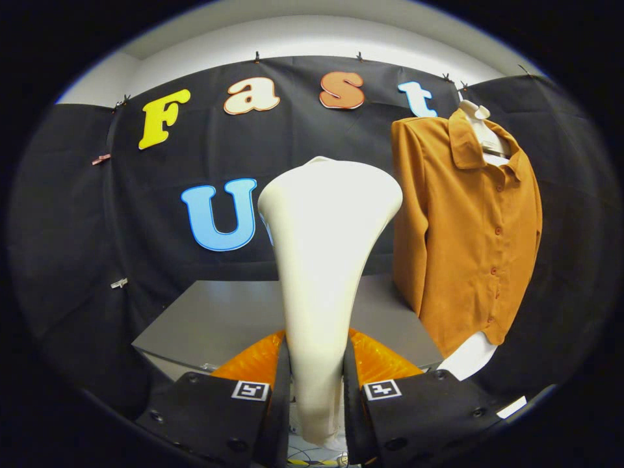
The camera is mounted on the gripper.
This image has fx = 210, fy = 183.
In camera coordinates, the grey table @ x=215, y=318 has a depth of thirty-six centimetres.
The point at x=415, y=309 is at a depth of thirty-four centimetres.
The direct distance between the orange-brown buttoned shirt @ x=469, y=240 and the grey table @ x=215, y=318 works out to fifty-two centimetres.
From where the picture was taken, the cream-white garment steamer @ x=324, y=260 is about eleven centimetres away.
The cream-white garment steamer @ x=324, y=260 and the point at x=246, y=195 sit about seventy-nine centimetres from each other.
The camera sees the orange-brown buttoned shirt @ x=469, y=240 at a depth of thirty-two centimetres.
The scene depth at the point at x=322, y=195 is twelve centimetres.
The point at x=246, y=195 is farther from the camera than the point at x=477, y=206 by fifty-two centimetres.
